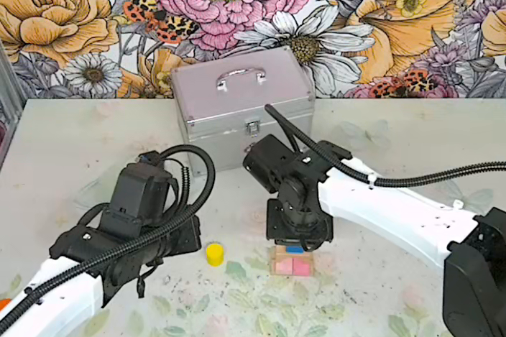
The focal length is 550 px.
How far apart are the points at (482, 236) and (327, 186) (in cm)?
17.6
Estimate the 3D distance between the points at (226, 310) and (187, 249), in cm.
23.0
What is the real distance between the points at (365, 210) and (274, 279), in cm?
38.8
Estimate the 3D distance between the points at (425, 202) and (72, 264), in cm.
37.5
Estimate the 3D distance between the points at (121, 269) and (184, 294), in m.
0.380
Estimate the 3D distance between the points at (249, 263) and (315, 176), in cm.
37.7
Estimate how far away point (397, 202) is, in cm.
59.7
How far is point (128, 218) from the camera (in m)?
0.626
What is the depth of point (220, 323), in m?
0.911
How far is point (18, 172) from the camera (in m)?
1.097
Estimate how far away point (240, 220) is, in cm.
104.2
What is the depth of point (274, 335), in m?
0.895
